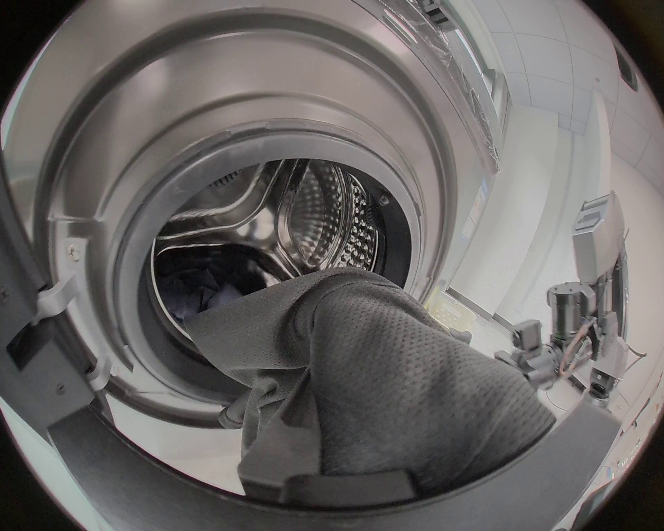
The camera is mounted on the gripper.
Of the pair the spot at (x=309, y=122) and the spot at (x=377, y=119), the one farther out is the spot at (x=377, y=119).
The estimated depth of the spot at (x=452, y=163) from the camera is 16 cm.
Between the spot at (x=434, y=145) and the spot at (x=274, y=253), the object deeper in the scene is the spot at (x=274, y=253).
